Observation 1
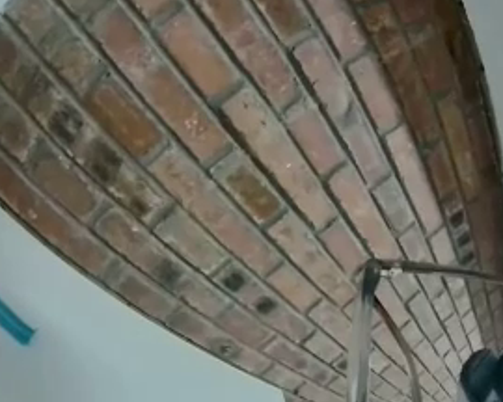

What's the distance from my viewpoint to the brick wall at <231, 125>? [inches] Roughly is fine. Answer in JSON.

{"value_in": 15}

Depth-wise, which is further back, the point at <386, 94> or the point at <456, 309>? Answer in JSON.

{"value": "point at <456, 309>"}

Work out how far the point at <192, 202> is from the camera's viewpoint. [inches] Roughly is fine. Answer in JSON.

{"value_in": 16}

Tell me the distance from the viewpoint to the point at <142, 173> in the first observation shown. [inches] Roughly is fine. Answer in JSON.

{"value_in": 16}

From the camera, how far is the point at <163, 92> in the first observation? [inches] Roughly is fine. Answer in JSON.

{"value_in": 15}

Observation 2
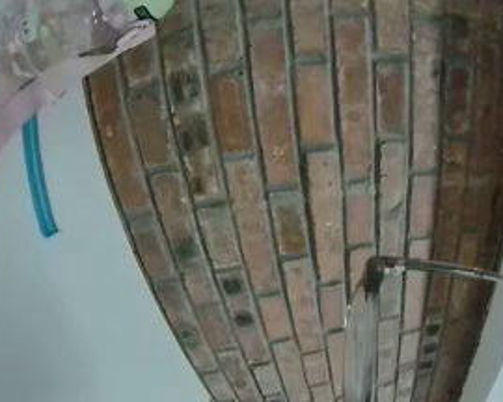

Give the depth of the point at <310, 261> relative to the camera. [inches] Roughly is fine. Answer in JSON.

{"value_in": 19}

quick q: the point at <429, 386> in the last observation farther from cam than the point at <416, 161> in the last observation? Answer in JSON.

{"value": true}

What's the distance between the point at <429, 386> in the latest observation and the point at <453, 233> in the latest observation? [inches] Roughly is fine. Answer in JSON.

{"value_in": 20}

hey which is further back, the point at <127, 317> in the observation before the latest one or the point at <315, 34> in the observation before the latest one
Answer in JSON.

{"value": "point at <127, 317> in the observation before the latest one"}

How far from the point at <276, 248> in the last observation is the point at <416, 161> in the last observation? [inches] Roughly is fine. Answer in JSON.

{"value_in": 11}

